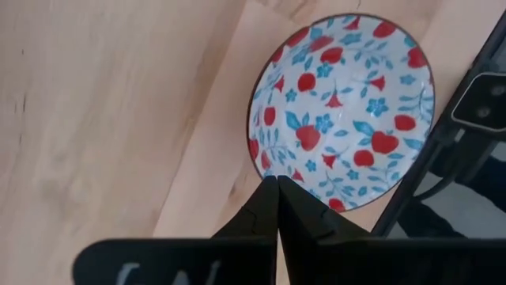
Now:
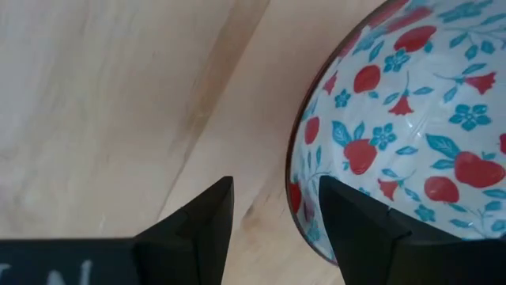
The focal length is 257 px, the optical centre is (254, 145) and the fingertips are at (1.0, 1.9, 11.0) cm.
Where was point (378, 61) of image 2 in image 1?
[312, 70]
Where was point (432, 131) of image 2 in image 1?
[356, 119]
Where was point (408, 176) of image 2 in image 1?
[343, 151]
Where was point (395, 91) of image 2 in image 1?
[328, 90]
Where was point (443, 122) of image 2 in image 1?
[362, 111]
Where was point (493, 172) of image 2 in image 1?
[392, 142]
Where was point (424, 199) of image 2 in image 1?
[352, 165]
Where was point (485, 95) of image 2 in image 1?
[383, 91]
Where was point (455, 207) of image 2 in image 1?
[371, 168]
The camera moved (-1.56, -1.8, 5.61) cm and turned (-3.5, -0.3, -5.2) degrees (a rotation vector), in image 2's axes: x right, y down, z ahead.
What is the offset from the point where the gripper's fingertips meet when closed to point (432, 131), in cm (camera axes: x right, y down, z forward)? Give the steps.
Same point in image 1: (356, 119)
Lens distortion: small
Without the rotation = (356, 119) rotated by (3.5, 0.3, 5.2) degrees = (361, 113)
Shift in x = 361 − 432 = -71 px
Pixels from centre = 361 − 254 = 107 px
Depth = (focal length × move right − pixels from centre × move ahead) ÷ shift = (257 × (-1.56) − 107 × 5.61) ÷ (-71) = (-400.92 − 600.27) ÷ (-71) = -1001.19 ÷ (-71) = 14.1 cm
Right of the camera ≈ 9.9 cm
Down from the camera ≈ -0.7 cm
From the fingertips = (right, down, depth) − fingertips = (9.9, -0.7, 14.1) − (1.0, 1.9, 11.0) = (8.9, -2.6, 3.1) cm
Between the fingers? no
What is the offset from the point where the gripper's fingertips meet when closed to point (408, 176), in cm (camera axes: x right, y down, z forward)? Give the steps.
Same point in image 1: (343, 151)
Lens distortion: small
Without the rotation = (343, 151) rotated by (3.5, 0.3, 5.2) degrees = (344, 143)
Shift in x = 344 − 408 = -64 px
Pixels from centre = 344 − 254 = 90 px
Depth = (focal length × move right − pixels from centre × move ahead) ÷ shift = (257 × (-1.56) − 90 × 5.61) ÷ (-64) = (-400.92 − 504.9) ÷ (-64) = -905.82 ÷ (-64) = 14.2 cm
Right of the camera = (x − centre x) × depth ÷ focal length = (408 − 254) × 14.2 ÷ 257 = 8.5 cm
Down from the camera = (y − centre y) × depth ÷ focal length = (176 − 145) × 14.2 ÷ 257 = 1.7 cm
From the fingertips = (right, down, depth) − fingertips = (8.5, 1.7, 14.2) − (1.0, 1.9, 11.0) = (7.5, -0.2, 3.2) cm
Between the fingers? no
